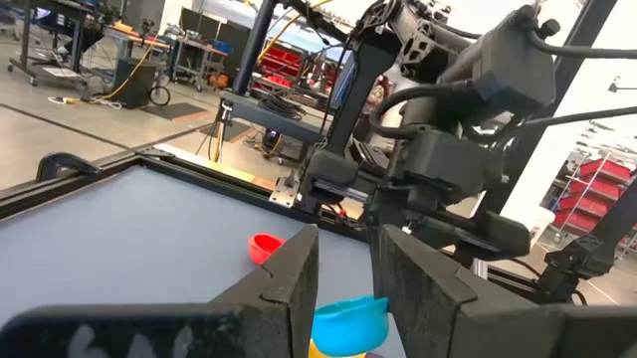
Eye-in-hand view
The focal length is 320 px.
Operator: Quick one: depth of pixel 59,233? Roughly is fine. Say it as you would aloud.
Robot: Three hundred ninety-two millimetres.
Operator: Does the gap between the lens and pixel 420,265 exceed 30 millimetres?
Robot: Yes.
Operator: Pixel 219,16 is less than 7400 millimetres from camera, true?
Robot: Yes.
Operator: Which sits further from the lens, pixel 38,205 or pixel 66,124?
Robot: Pixel 66,124.
Operator: Pixel 585,194: less than 1700 millimetres from camera?
Robot: No.
